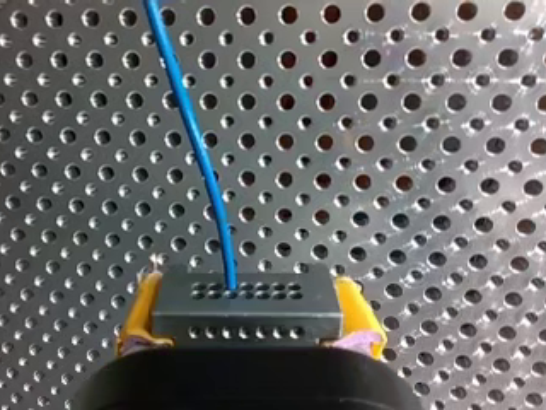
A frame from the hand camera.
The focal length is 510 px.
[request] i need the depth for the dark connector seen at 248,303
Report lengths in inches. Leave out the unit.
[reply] 4.4
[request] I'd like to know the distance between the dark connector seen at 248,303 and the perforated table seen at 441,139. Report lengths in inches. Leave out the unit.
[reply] 7.1
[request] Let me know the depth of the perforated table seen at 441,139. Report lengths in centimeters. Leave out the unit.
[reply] 25.9
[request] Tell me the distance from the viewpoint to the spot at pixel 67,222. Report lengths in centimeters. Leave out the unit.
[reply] 29.8
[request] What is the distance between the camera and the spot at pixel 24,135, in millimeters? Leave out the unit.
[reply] 283
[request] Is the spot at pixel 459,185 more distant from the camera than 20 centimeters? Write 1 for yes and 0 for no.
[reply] 1
